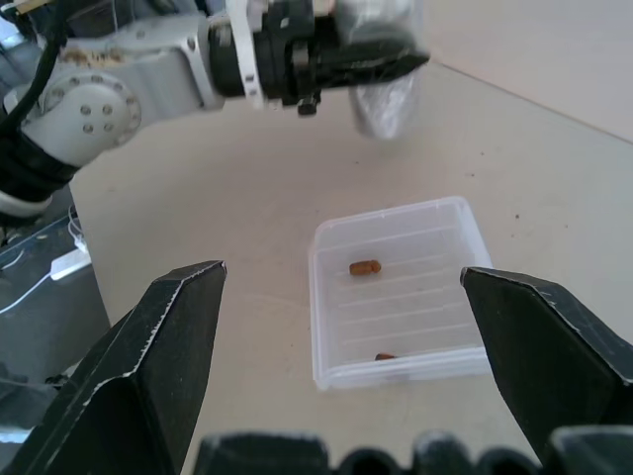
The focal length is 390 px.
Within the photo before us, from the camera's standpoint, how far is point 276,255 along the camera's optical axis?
30.2cm

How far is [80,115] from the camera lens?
236mm

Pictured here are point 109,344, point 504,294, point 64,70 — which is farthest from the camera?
point 64,70

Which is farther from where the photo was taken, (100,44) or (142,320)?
(100,44)

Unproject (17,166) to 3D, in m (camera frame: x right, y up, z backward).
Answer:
(-0.189, 0.045, -0.244)

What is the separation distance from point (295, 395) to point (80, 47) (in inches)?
9.58

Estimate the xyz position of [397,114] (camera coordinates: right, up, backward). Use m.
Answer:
(0.057, 0.086, -0.273)

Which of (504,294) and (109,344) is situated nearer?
(109,344)

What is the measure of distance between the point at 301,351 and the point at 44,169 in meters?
0.205

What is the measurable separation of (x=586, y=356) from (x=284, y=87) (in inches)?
8.92

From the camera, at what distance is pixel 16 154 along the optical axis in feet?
0.790

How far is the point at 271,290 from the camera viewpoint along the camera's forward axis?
0.284 meters

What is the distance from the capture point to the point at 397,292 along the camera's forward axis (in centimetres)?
25.9

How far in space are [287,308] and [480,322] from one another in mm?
189

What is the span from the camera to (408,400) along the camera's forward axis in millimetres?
217

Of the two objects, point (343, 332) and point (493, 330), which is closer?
point (493, 330)

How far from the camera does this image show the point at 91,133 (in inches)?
9.67

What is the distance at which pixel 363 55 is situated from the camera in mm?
234

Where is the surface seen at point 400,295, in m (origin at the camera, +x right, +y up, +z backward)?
(0.055, -0.038, -0.257)

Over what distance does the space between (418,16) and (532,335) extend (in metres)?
0.220

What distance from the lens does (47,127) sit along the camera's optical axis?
9.32 inches

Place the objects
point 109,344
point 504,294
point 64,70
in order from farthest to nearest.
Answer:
1. point 64,70
2. point 504,294
3. point 109,344

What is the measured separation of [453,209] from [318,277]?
0.096 metres
